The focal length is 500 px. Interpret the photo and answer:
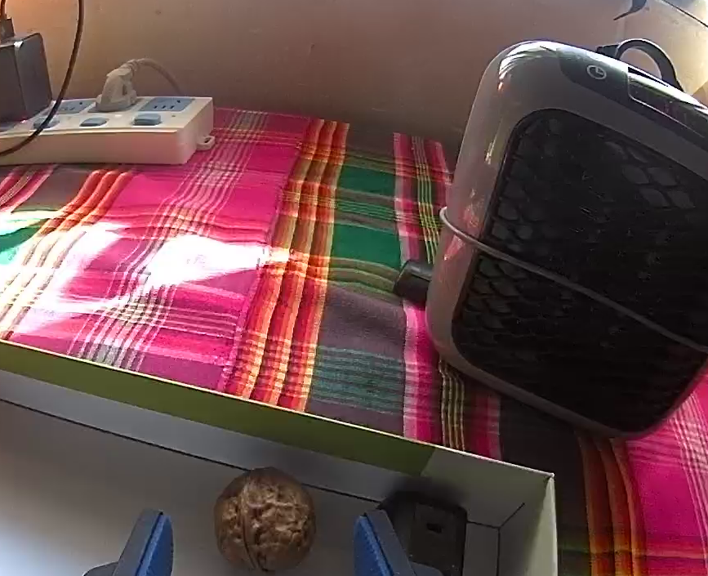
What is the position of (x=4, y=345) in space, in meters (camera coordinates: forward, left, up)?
(0.131, 0.109, -0.014)

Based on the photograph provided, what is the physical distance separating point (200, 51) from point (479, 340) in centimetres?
37.7

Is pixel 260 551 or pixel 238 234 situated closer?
pixel 260 551

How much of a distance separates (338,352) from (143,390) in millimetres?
87

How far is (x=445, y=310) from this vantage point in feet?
0.599

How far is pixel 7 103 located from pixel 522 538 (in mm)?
412

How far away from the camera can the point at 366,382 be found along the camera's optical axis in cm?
19.1

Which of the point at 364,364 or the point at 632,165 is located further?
the point at 364,364

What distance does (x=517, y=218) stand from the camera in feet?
0.502

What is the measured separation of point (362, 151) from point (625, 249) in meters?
0.250

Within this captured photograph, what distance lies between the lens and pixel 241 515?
0.384 ft

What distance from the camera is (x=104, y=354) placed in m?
0.178

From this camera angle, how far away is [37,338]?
7.00 inches

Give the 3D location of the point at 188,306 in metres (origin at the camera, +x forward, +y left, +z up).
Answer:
(0.206, 0.070, -0.007)

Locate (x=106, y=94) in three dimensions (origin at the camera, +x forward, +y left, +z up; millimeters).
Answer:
(316, 168, 150)

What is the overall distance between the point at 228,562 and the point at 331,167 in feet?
0.866

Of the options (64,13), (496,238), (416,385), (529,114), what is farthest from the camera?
(64,13)

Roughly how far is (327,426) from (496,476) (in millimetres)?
51

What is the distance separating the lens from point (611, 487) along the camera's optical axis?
172 millimetres

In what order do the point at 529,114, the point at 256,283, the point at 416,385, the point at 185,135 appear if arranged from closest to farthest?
the point at 529,114, the point at 416,385, the point at 256,283, the point at 185,135

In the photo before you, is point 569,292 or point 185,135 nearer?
point 569,292

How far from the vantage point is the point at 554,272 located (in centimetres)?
15.5

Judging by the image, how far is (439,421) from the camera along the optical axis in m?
0.183
